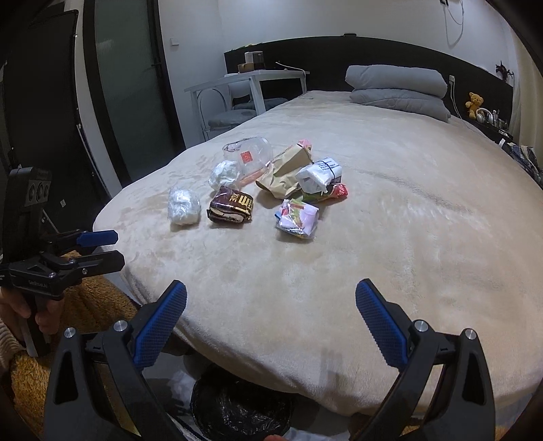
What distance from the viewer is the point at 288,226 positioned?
245 millimetres

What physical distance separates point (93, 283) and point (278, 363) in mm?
339

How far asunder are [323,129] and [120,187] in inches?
56.50

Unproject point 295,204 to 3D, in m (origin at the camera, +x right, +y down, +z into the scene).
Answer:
(0.032, -0.026, 0.257)

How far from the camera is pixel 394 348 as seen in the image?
0.062 m

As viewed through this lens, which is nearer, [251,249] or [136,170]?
[251,249]

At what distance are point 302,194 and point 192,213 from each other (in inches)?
6.56

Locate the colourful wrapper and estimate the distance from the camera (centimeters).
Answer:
(298,218), 24.7 centimeters

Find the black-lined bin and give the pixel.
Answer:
(238, 406)

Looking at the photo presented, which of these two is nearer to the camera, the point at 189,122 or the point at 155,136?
the point at 155,136

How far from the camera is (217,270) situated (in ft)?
0.757

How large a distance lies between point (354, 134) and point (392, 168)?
22.3cm

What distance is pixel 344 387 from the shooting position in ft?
0.444

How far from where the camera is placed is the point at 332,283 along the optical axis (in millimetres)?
201

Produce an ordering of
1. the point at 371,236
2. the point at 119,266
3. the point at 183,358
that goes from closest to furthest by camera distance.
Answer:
1. the point at 119,266
2. the point at 371,236
3. the point at 183,358

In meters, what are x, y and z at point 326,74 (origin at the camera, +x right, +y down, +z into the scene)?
(0.522, -1.374, 1.479)

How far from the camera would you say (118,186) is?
1.222m

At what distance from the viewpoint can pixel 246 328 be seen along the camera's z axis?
0.605 feet

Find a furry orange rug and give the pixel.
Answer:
(92, 305)

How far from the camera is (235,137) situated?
569 mm
